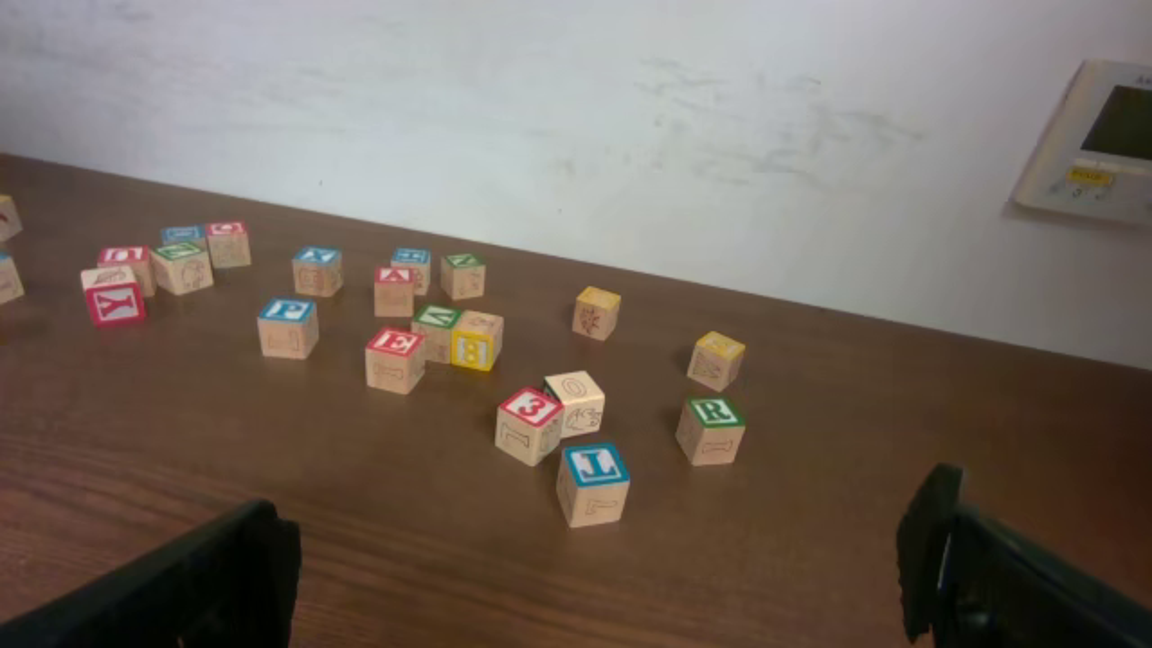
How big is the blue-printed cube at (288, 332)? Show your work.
Real size: about 4.1 cm
Endpoints: (288, 299), (288, 357)
Apparent size = 357 - 299 = 58 px
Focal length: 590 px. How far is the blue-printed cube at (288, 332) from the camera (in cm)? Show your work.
Depth = focal length * real size / apparent size = 590 * 4.1 / 58 = 41.7 cm
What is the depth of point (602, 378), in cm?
44.6
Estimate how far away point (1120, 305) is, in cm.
57.5
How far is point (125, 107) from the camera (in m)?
0.63
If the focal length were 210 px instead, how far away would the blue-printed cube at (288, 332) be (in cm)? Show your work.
Depth = focal length * real size / apparent size = 210 * 4.1 / 58 = 14.8 cm
